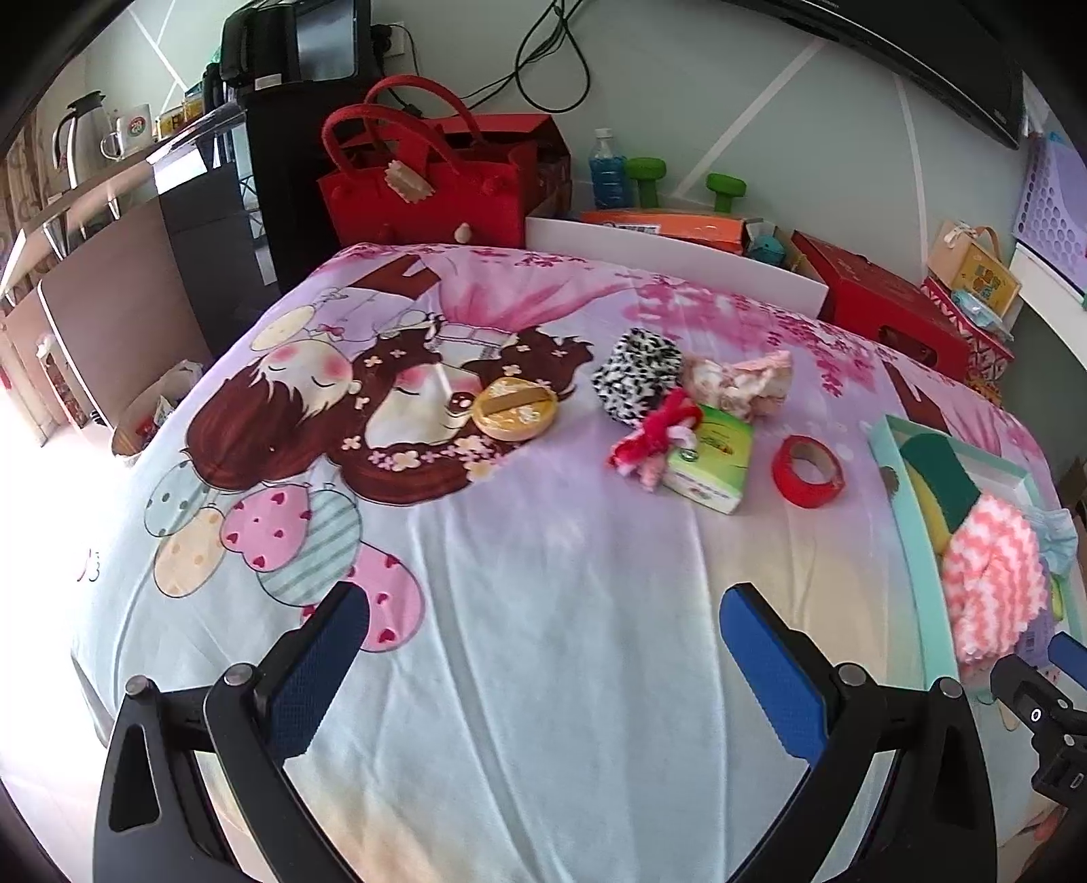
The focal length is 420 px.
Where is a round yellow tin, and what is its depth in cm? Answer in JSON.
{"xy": [515, 407], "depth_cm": 25.2}
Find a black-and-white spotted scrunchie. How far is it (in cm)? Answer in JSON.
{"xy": [636, 380], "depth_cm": 22.8}
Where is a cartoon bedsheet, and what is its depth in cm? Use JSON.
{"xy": [544, 680], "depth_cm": 16.6}
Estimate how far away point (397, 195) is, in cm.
44.4
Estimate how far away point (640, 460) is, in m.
0.225
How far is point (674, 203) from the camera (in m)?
0.646
